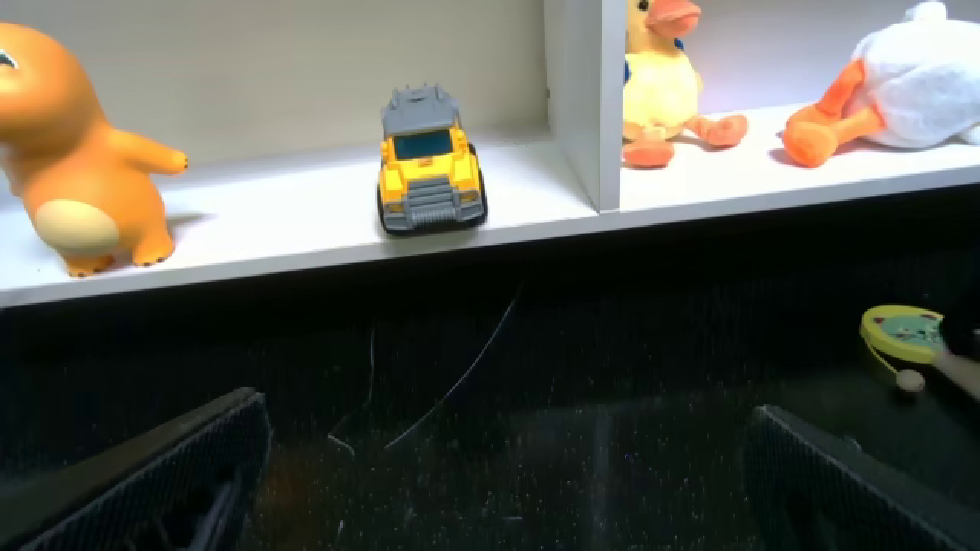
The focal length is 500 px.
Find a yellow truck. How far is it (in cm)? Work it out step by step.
Position in the image: (431, 161)
Edges: (380, 163), (474, 152)
Size in the image = √((474 − 380)² + (163 − 152)²) = 95 px
Physical size ≈ 5.4 cm
Distance from the camera = focal length × physical size ÷ size in the image = 500 × 5.4 ÷ 95 = 28.4 cm
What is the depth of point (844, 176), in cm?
30.1
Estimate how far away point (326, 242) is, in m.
0.305
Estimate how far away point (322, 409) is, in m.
0.318
